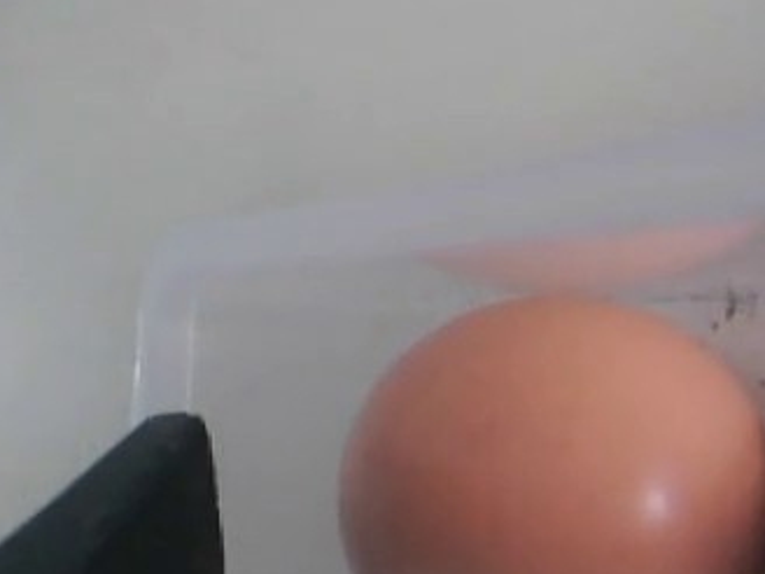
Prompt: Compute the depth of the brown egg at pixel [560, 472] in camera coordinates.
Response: 10.5 cm.

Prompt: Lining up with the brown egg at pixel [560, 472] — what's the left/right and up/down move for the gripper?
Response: 0.6 cm right, 1.1 cm up.

